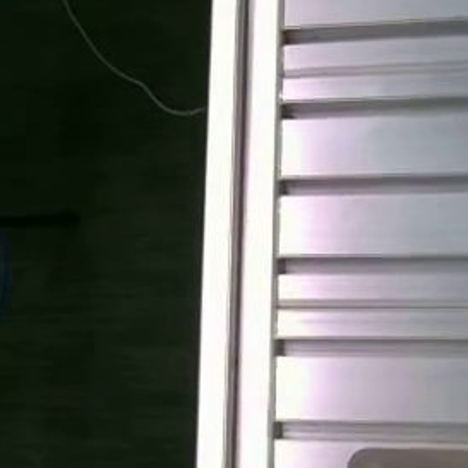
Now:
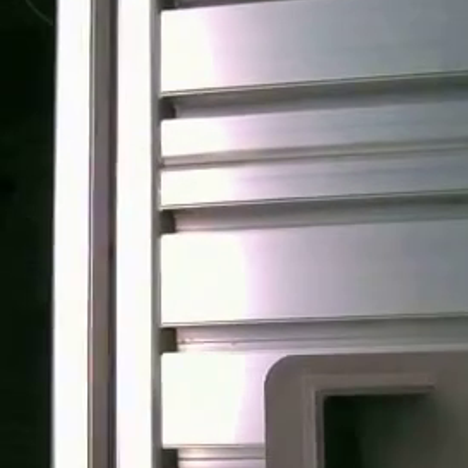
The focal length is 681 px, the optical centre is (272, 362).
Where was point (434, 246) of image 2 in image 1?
out of view
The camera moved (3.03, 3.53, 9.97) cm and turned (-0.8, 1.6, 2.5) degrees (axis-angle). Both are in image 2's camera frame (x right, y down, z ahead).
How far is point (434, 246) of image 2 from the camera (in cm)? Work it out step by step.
In image 1: out of view, so can't triangulate
Depth by eye ≈ 21.8 cm
